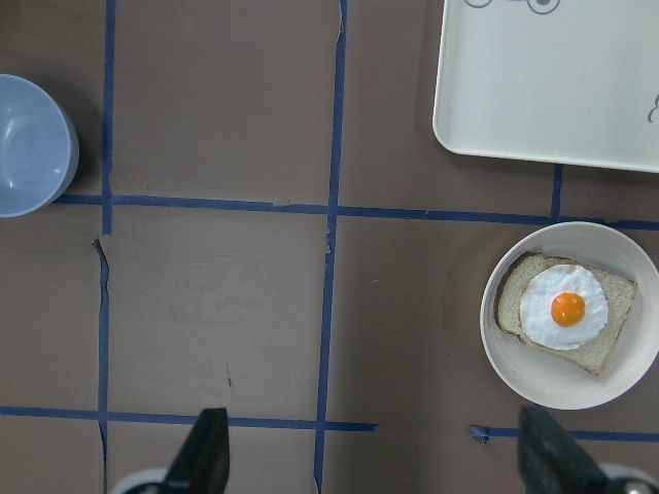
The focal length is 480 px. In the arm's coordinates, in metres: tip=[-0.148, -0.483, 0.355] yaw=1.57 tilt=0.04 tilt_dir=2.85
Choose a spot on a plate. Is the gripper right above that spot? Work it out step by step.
Plate: at (550, 381)
Where the gripper would land: (340, 279)
Offset right in the image ≈ 0.229 m
Offset up in the image ≈ -0.114 m
Image right, in the arm's axes = (cos(yaw), sin(yaw)) = (cos(1.57), sin(1.57)) = (0.001, 1.000)
Image up, in the arm's axes = (-sin(yaw), cos(yaw)) = (-1.000, 0.001)
Move = offset right × image right + offset up × image up = 0.229 × (0.001, 1.000) + (-0.114) × (-1.000, 0.001) = (0.114, 0.229) m
Target = tip + move = (-0.148, -0.483) + (0.114, 0.229) = (-0.034, -0.254) m
Distance to move = √(0.114² + 0.229²) = 0.256 m
Lined up (within 0.02 m)? 0.256 ≥ 0.02, so no
